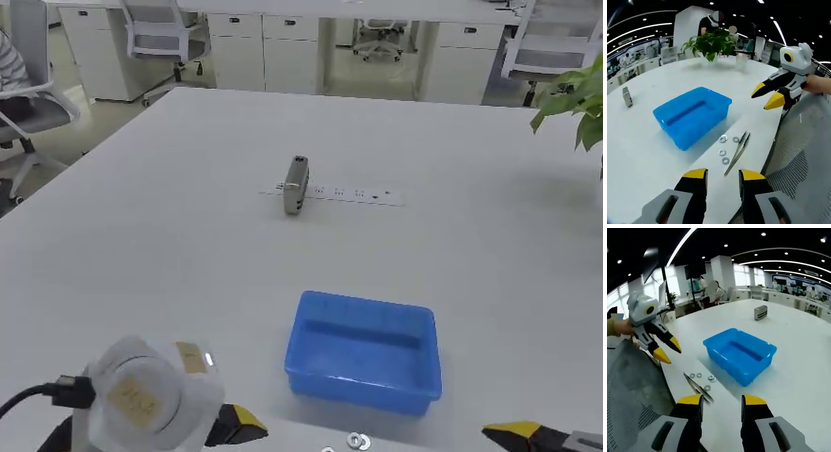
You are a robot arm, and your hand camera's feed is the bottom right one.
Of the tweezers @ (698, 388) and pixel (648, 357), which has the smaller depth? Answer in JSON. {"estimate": "tweezers @ (698, 388)"}
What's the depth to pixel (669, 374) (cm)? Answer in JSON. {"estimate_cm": 24.8}
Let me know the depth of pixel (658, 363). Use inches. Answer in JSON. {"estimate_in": 11.3}
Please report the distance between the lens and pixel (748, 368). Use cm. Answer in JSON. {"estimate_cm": 23.3}
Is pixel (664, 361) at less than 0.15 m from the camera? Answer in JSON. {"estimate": false}
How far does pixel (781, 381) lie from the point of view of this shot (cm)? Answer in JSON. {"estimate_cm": 18.4}
